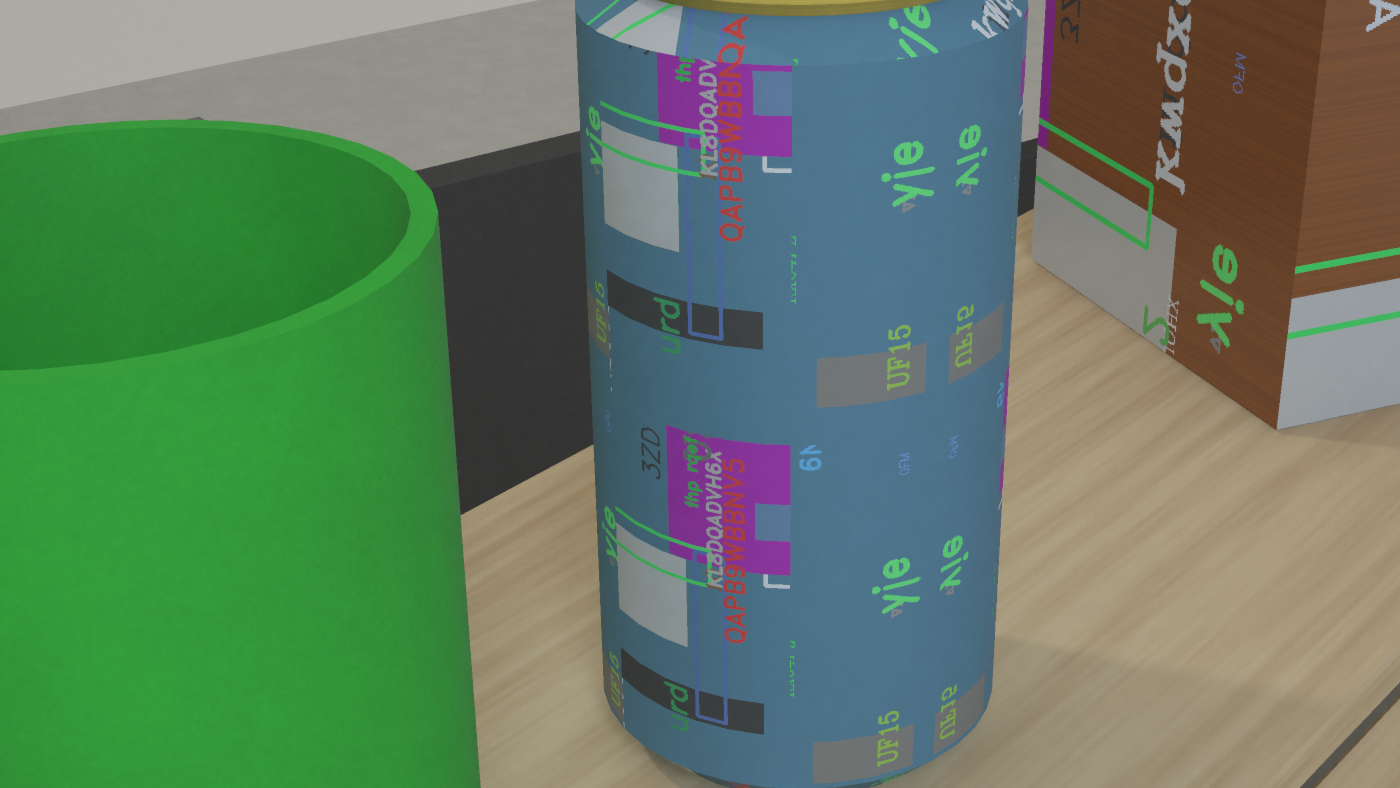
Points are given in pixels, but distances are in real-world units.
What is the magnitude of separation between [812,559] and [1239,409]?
0.169m

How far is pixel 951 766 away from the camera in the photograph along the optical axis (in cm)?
32.6

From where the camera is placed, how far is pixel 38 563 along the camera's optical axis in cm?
20.7

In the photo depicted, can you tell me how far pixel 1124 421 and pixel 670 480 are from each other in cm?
16.1

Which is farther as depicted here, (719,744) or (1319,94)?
(1319,94)

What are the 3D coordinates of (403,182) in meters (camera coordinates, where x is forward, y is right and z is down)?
(0.245, -0.034, -0.024)

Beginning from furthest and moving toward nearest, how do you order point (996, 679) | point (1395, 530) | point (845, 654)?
point (1395, 530) > point (996, 679) > point (845, 654)

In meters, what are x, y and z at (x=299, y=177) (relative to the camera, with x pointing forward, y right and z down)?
(0.262, -0.049, -0.027)

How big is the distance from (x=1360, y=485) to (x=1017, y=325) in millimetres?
94

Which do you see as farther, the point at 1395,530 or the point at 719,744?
the point at 1395,530

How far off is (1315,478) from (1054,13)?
128 millimetres

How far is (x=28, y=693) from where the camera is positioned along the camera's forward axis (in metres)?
0.213

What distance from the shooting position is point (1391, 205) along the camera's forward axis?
0.412 m

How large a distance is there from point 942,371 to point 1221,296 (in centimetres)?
16.3

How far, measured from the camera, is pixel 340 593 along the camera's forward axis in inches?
8.81

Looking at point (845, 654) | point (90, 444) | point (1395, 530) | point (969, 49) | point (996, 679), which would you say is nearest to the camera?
point (90, 444)

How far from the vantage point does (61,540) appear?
206 millimetres

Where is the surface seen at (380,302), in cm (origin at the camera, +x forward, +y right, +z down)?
(21.8, -3.3, -0.9)

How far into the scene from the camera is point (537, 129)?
4.579 metres

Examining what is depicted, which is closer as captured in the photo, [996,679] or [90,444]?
[90,444]

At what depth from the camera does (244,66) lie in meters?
5.021

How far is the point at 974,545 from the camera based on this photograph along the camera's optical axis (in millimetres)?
308

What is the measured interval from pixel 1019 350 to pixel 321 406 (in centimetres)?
27.0
